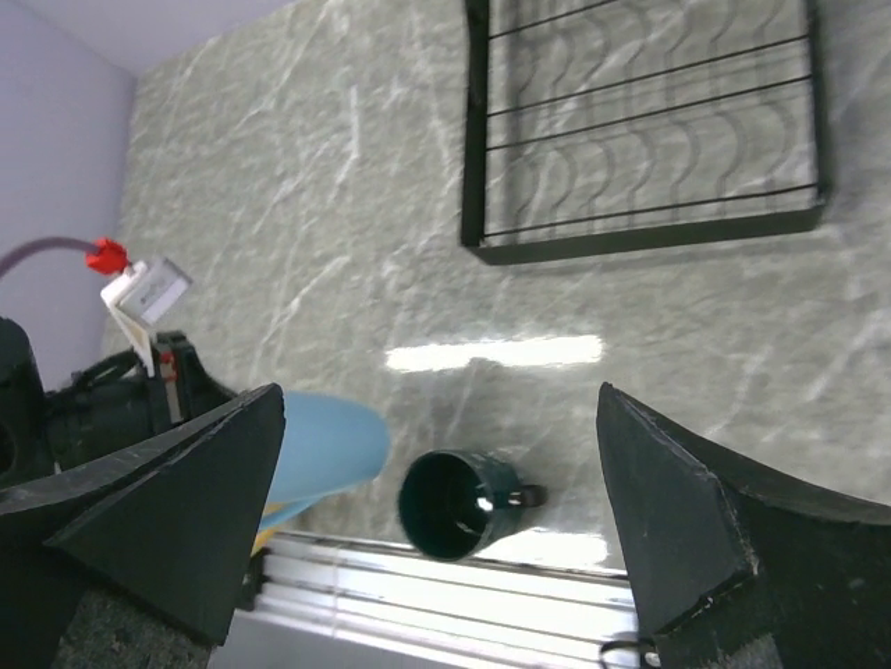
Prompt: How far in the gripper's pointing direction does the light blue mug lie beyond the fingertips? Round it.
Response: Roughly 11cm

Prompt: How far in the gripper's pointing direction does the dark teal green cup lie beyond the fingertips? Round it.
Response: Roughly 12cm

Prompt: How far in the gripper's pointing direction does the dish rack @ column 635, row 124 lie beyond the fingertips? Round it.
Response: Roughly 39cm

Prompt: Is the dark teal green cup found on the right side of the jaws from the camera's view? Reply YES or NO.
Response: YES

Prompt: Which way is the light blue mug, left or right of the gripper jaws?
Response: Left

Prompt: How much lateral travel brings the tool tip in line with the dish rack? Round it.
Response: Right by 17cm

